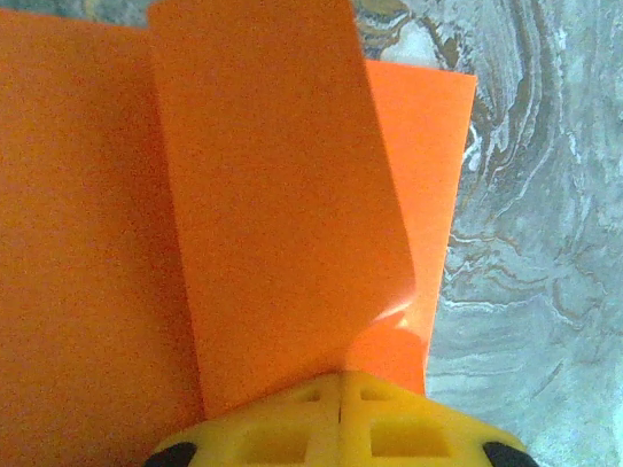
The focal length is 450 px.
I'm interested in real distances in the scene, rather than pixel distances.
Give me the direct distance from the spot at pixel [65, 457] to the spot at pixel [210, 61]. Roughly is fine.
6 centimetres
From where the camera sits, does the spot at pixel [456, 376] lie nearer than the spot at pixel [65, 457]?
no
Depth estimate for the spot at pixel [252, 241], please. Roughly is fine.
6 centimetres
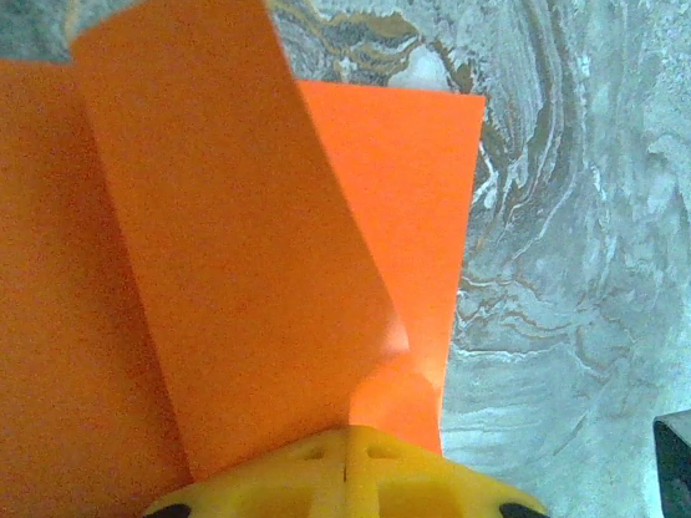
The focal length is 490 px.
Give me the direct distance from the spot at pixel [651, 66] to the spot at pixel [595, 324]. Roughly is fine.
8 centimetres
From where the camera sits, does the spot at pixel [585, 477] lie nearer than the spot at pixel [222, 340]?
no
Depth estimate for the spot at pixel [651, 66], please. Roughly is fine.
14 centimetres
